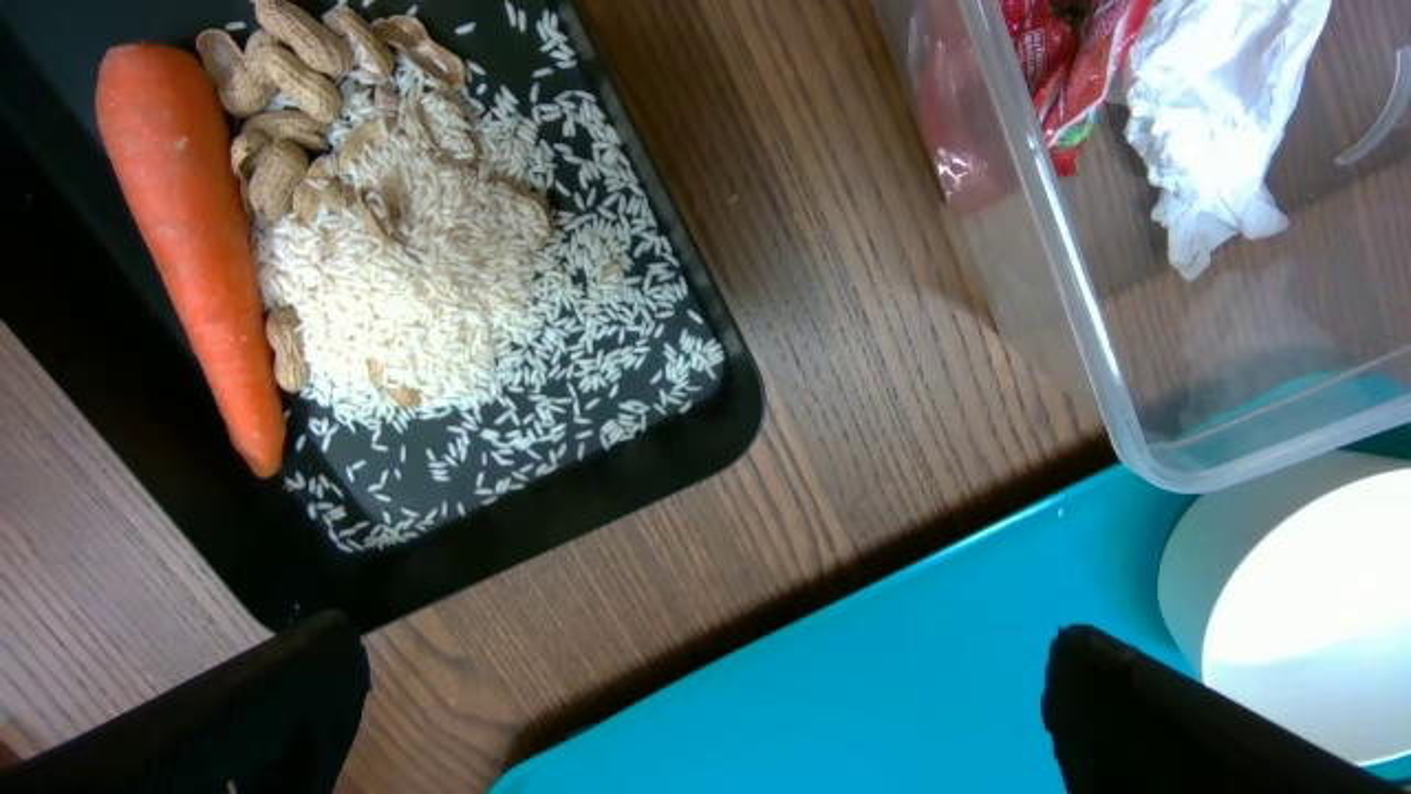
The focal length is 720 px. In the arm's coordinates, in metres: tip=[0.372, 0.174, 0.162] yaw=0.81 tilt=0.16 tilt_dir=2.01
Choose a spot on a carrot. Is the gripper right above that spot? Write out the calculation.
Carrot: at (164, 131)
Spot straight below the gripper: (679, 353)
Error right in the picture ≈ -0.145 m
Error up in the picture ≈ 0.071 m
Picture right, in the arm's axes = (cos(yaw), sin(yaw)) = (cos(0.81), sin(0.81)) = (0.689, 0.724)
Picture up, in the arm's axes = (-sin(yaw), cos(yaw)) = (-0.724, 0.689)
Move = error right × picture right + error up × picture up = -0.145 × (0.689, 0.724) + 0.071 × (-0.724, 0.689) = (-0.151, -0.056) m
New position = tip + move = (0.372, 0.174) + (-0.151, -0.056) = (0.221, 0.118) m
Length of the move = √((-0.151)² + (-0.056)²) = 0.161 m
Lined up (within 0.02 m)? 0.161 ≥ 0.02, so no
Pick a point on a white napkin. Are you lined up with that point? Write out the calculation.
White napkin: at (1222, 51)
Spot straight below the gripper: (679, 353)
Error right in the picture ≈ 0.154 m
Error up in the picture ≈ 0.096 m
Picture right, in the arm's axes = (cos(yaw), sin(yaw)) = (cos(0.81), sin(0.81)) = (0.689, 0.724)
Picture up, in the arm's axes = (-sin(yaw), cos(yaw)) = (-0.724, 0.689)
Move = error right × picture right + error up × picture up = 0.154 × (0.689, 0.724) + 0.096 × (-0.724, 0.689) = (0.037, 0.178) m
New position = tip + move = (0.372, 0.174) + (0.037, 0.178) = (0.409, 0.352) m
Length of the move = √(0.037² + 0.178²) = 0.182 m
Lined up (within 0.02 m)? 0.182 ≥ 0.02, so no
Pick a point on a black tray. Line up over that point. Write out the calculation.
Black tray: at (84, 309)
Spot straight below the gripper: (679, 353)
Error right in the picture ≈ -0.188 m
Error up in the picture ≈ 0.017 m
Picture right, in the arm's axes = (cos(yaw), sin(yaw)) = (cos(0.81), sin(0.81)) = (0.689, 0.724)
Picture up, in the arm's axes = (-sin(yaw), cos(yaw)) = (-0.724, 0.689)
Move = error right × picture right + error up × picture up = -0.188 × (0.689, 0.724) + 0.017 × (-0.724, 0.689) = (-0.142, -0.124) m
New position = tip + move = (0.372, 0.174) + (-0.142, -0.124) = (0.230, 0.050) m
Length of the move = √((-0.142)² + (-0.124)²) = 0.189 m
Already lined up (within 0.02 m)? 0.189 ≥ 0.02, so no
